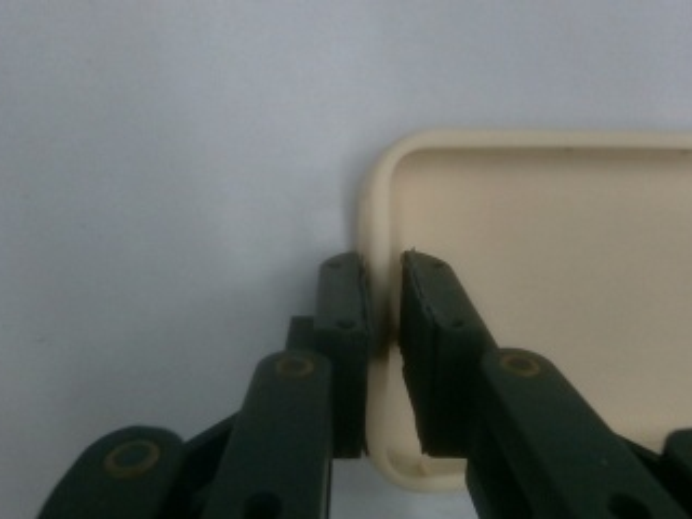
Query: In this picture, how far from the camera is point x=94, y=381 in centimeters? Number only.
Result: 10.4
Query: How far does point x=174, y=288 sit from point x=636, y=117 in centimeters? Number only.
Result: 12.2
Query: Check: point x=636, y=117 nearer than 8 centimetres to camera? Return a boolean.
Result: False
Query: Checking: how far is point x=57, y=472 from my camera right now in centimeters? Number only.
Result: 10.5
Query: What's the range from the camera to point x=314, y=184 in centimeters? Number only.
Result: 10.9
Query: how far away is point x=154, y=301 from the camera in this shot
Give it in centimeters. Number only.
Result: 10.5
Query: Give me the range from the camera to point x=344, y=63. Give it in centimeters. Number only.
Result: 10.8
